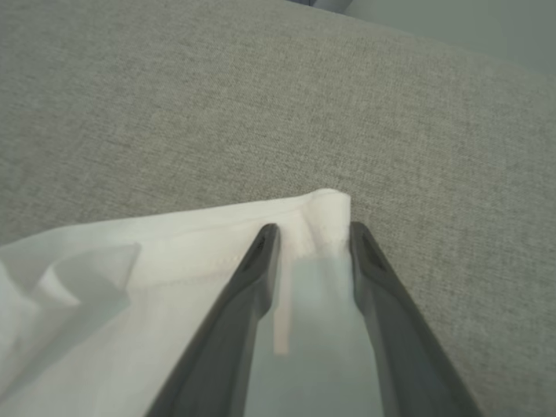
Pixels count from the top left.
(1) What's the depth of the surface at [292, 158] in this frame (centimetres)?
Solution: I'd say 10.8 centimetres.
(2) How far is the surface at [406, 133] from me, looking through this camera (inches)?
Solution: Somewhere near 4.4 inches.
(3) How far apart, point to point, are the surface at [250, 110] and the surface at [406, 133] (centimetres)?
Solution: 6.4 centimetres or so.
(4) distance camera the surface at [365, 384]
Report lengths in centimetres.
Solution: I'd estimate 9.0 centimetres.
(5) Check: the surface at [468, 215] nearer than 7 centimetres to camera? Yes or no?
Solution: no
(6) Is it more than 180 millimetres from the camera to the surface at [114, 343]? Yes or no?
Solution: no
